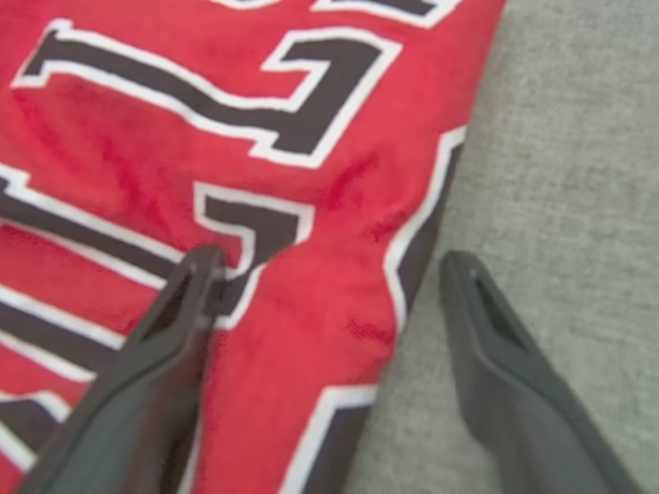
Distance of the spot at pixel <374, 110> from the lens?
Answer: ~97 mm
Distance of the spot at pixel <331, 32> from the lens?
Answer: ~104 mm
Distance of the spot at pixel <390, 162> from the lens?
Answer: ~93 mm
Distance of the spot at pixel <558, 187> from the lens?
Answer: ~100 mm
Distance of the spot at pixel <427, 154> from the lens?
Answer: ~94 mm
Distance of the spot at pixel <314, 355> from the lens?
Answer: ~81 mm
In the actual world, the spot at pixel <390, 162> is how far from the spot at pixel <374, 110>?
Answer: ~10 mm
